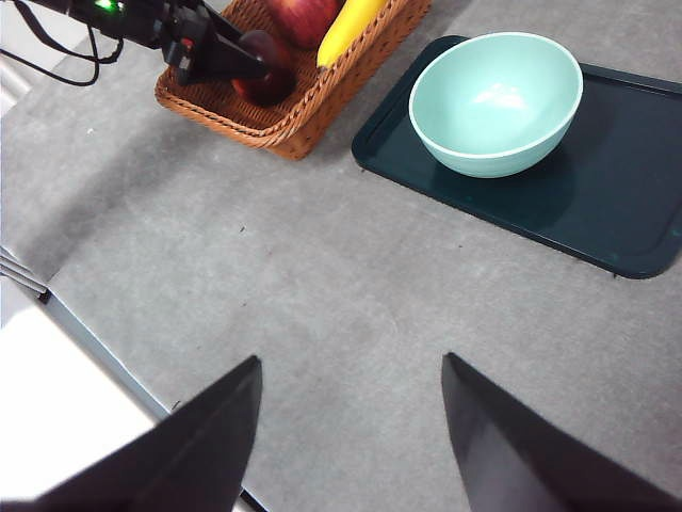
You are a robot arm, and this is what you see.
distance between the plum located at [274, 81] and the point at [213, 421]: 437 millimeters
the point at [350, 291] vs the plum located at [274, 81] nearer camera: The point at [350, 291]
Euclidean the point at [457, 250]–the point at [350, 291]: 88 millimeters
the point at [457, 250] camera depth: 362 millimeters
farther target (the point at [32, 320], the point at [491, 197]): The point at [32, 320]
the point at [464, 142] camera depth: 400 millimeters
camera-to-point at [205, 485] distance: 87 millimeters
